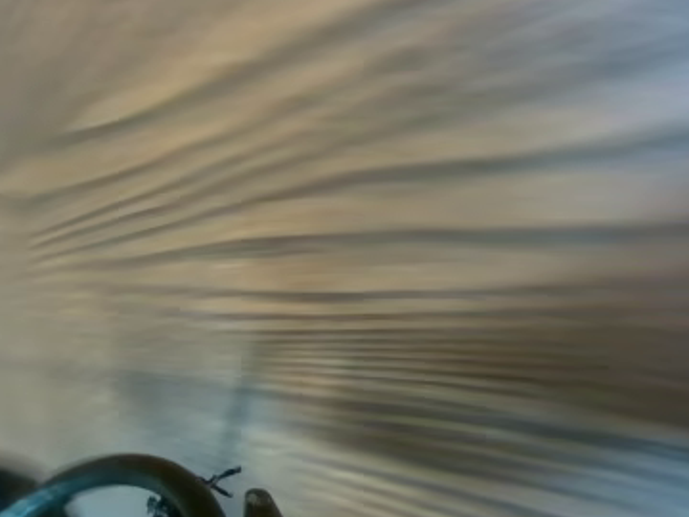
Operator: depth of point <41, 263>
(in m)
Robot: About 0.199 meters.
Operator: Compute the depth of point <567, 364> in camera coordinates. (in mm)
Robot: About 89 millimeters.
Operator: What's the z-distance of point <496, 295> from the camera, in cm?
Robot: About 9.1 centimeters.
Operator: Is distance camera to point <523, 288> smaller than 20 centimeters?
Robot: Yes.
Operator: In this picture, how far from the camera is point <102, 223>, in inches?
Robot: About 6.3 inches.
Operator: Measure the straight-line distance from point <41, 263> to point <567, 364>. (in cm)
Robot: About 17.3 centimeters.
